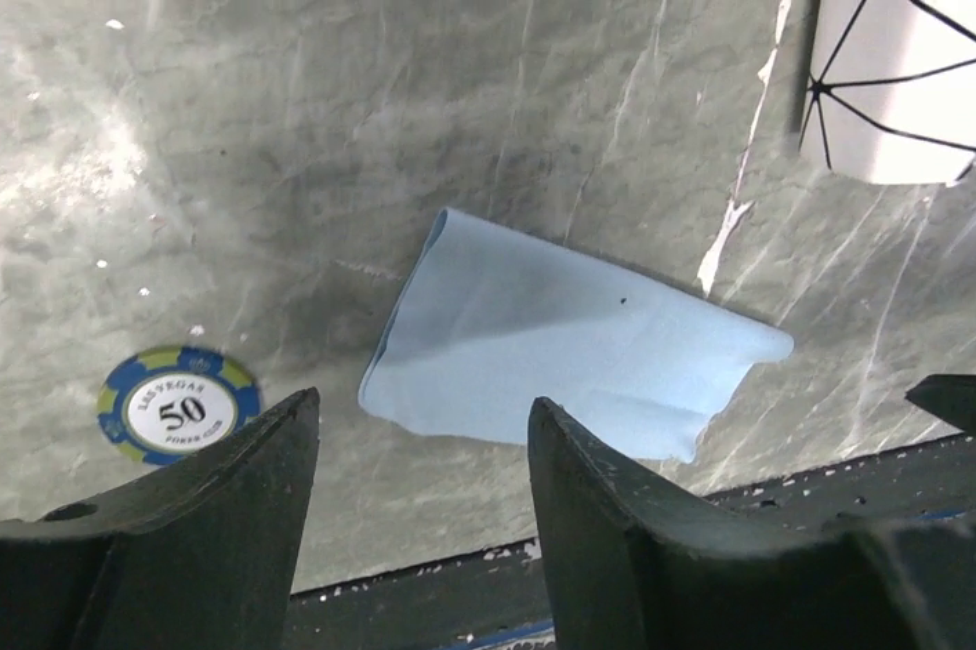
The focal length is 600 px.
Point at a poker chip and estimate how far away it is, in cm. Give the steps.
Position in the image: (178, 394)
Edge pixels: (105, 433), (241, 365)
Size in the image = √((241 - 105)² + (433 - 365)²) = 152 px
Real size ≈ 4.0 cm
Depth = focal length · real size / size in the image = 600 · 4.0 / 152 = 15.8 cm
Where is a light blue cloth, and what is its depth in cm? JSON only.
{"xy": [523, 323], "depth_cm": 17.4}
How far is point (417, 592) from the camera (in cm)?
23.5
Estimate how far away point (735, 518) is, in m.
0.077
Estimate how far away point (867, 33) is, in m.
0.128
